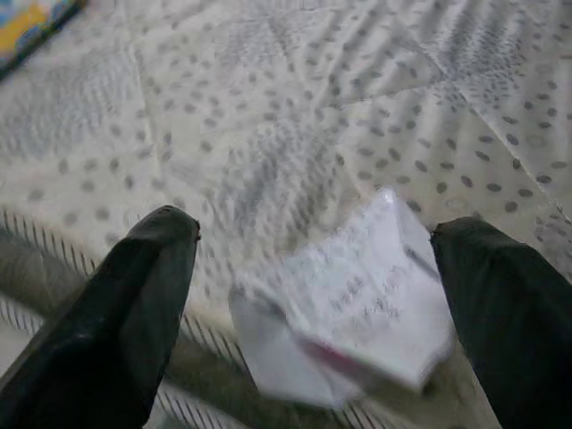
**Question:** depth check: pixel (182, 294) vs pixel (92, 257), which is farther
**Answer:** pixel (92, 257)

**Question:** depth check: pixel (525, 147) vs pixel (420, 267), which is farther
**Answer:** pixel (525, 147)

**Question:** depth check: pixel (37, 127) vs pixel (55, 295), which is farther
**Answer:** pixel (37, 127)

**Question:** Pixel (305, 213): more than 10 cm from the lens or not?
**Answer:** Yes

**Question:** Give me the direct distance from pixel (182, 294) to pixel (92, 257). I need it in centimeters.
**Answer:** 11.3

